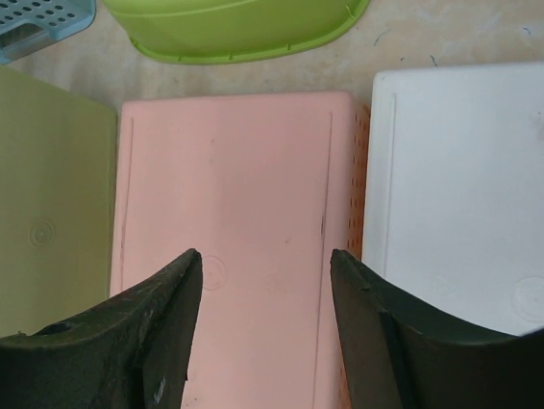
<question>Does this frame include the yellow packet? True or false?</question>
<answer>false</answer>
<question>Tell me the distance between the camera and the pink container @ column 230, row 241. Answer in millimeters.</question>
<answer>271mm</answer>
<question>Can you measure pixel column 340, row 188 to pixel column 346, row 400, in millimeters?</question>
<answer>143mm</answer>
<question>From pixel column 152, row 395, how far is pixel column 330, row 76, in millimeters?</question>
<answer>304mm</answer>
